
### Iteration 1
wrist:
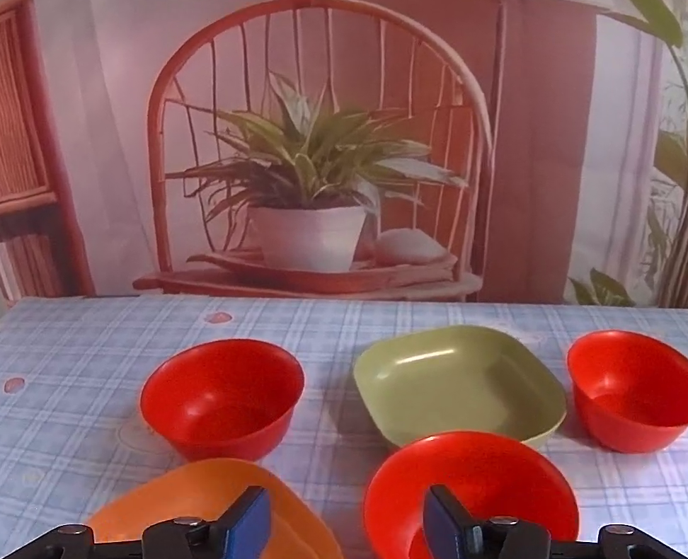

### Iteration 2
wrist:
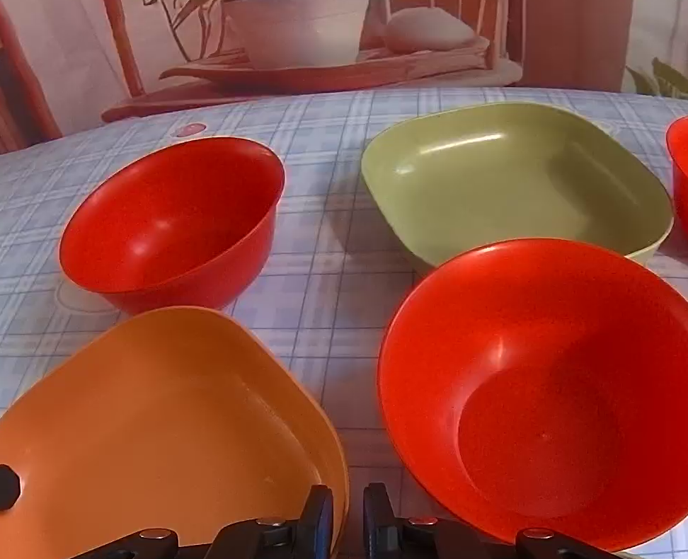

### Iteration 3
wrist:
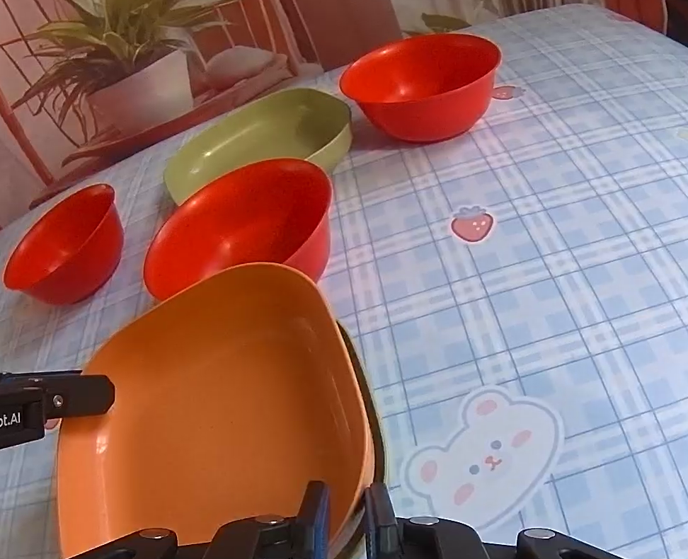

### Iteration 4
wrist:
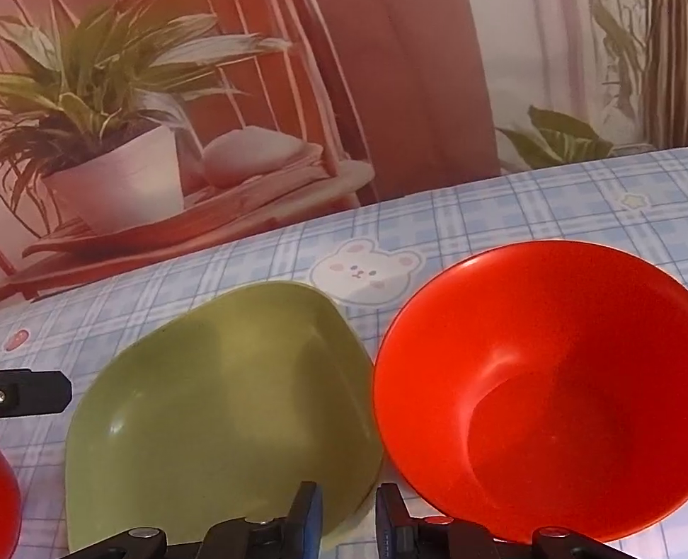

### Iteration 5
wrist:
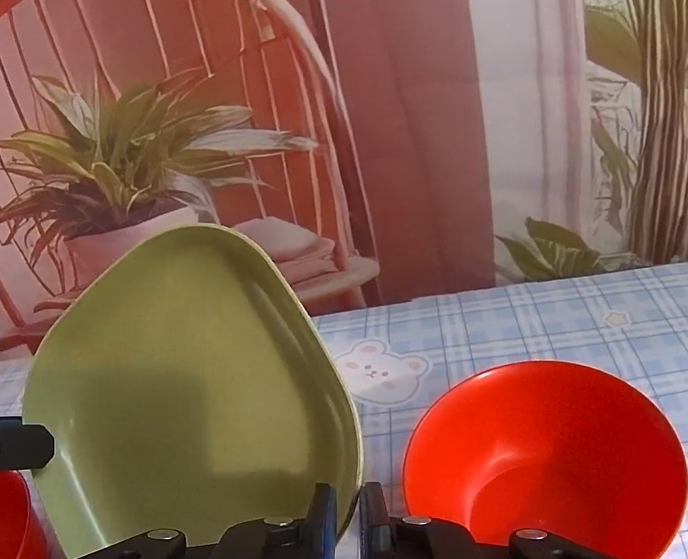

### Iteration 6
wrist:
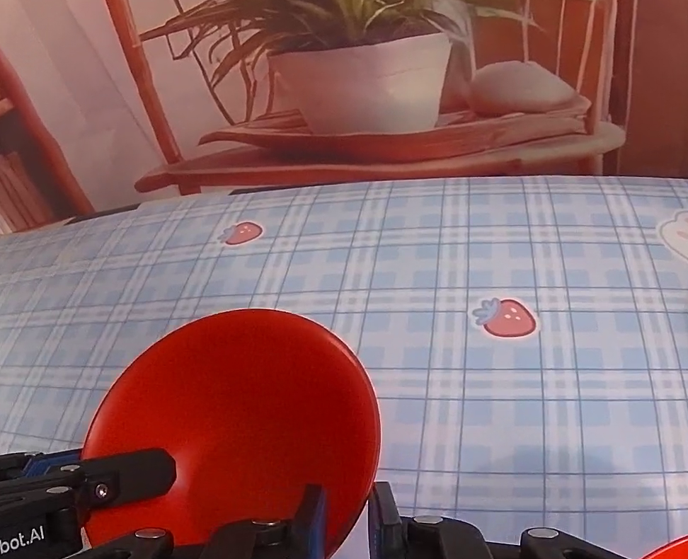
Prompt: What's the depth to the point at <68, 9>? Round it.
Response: 0.38 metres

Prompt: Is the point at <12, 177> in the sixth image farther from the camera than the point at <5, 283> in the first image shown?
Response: No

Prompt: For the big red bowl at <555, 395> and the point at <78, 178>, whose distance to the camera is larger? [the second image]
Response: The point at <78, 178>

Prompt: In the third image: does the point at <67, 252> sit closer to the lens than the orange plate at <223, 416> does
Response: No

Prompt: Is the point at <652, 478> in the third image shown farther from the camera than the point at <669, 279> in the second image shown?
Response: No

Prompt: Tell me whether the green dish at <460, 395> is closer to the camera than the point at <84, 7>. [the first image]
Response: Yes

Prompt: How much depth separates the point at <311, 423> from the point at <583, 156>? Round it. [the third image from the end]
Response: 0.22 metres

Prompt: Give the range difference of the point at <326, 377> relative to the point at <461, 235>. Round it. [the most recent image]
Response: -0.13 metres

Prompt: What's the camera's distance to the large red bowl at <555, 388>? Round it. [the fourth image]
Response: 0.20 metres

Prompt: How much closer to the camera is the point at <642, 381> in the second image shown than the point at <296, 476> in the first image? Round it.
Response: 0.17 metres

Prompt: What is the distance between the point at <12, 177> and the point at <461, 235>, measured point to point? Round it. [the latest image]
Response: 0.51 metres

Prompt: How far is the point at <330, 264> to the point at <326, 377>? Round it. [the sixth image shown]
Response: 0.14 metres

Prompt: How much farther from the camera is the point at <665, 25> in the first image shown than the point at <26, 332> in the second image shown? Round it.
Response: 0.20 metres

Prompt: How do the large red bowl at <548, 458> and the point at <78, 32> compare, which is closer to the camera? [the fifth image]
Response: The large red bowl at <548, 458>

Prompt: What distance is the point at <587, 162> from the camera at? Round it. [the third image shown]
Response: 0.31 metres

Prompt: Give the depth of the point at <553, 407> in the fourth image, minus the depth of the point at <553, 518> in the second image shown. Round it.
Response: 0.03 metres

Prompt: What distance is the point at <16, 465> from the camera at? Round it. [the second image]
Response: 0.18 metres

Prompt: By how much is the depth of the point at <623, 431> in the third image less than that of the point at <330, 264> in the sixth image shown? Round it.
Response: 0.11 metres

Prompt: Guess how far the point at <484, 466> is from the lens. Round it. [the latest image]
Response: 0.20 metres

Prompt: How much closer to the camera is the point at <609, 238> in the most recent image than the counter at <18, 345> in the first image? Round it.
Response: 0.25 metres

